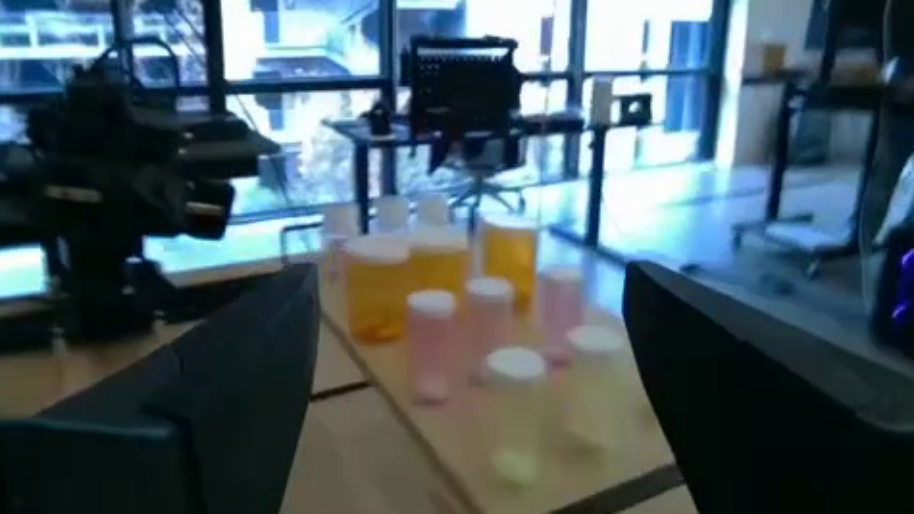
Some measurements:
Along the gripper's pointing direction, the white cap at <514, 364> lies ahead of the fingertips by 0.141 meters.
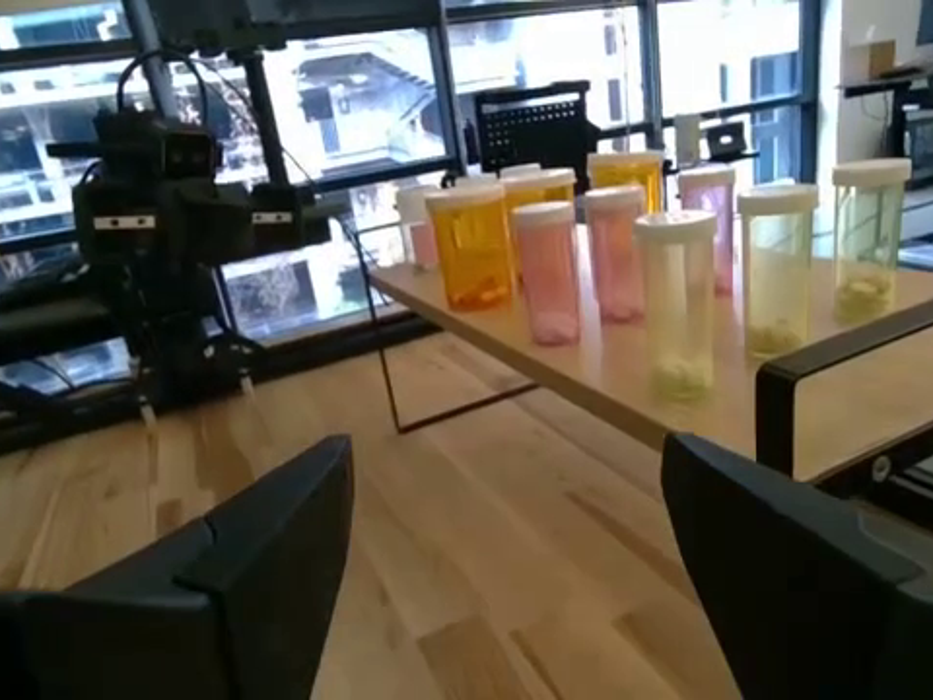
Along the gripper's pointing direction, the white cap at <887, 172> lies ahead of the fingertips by 0.151 meters.
